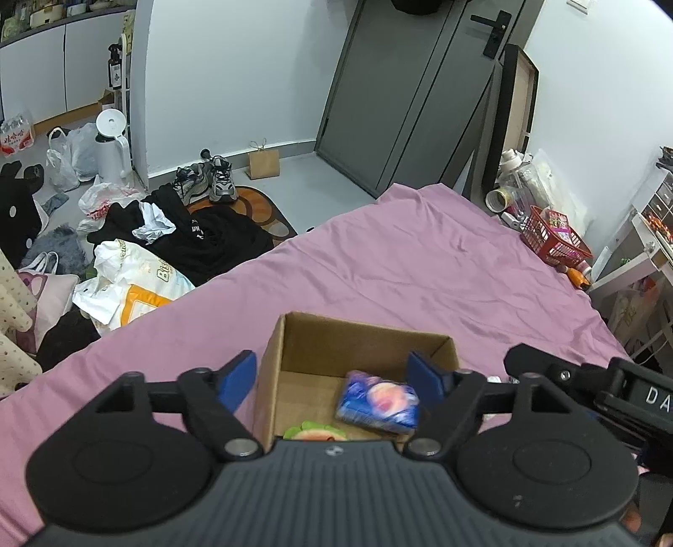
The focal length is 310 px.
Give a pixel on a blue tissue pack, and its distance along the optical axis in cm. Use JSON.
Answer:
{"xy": [379, 402], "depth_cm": 27.1}

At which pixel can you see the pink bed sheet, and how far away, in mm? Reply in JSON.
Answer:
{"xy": [421, 269], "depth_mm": 444}

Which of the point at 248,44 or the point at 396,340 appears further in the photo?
the point at 248,44

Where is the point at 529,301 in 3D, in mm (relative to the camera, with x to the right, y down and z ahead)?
(337, 35, 463)

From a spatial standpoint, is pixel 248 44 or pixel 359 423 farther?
pixel 248 44

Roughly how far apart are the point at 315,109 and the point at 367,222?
1175 millimetres

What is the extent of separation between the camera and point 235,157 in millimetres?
1233

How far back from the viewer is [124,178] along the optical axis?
93.0 cm

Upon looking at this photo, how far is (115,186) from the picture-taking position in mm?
807

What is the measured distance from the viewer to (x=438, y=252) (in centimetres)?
47.6

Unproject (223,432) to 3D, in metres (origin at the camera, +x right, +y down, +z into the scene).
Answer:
(-0.025, 0.035, 0.064)

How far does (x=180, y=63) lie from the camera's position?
0.777m

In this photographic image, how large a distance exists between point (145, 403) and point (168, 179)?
1220 millimetres

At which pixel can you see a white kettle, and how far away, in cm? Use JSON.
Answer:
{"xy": [112, 147], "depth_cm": 82.0}

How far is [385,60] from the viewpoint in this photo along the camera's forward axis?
3.566ft

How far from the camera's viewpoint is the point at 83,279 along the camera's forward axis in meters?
0.722

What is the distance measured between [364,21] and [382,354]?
4.760ft

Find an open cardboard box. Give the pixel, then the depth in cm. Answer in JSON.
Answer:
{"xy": [362, 345], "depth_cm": 26.6}

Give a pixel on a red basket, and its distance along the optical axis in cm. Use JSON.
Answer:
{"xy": [553, 238], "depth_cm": 55.5}

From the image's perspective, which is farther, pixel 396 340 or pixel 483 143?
pixel 483 143

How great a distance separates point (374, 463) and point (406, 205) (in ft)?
1.682

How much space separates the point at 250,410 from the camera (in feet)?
0.855

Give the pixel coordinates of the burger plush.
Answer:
(313, 432)
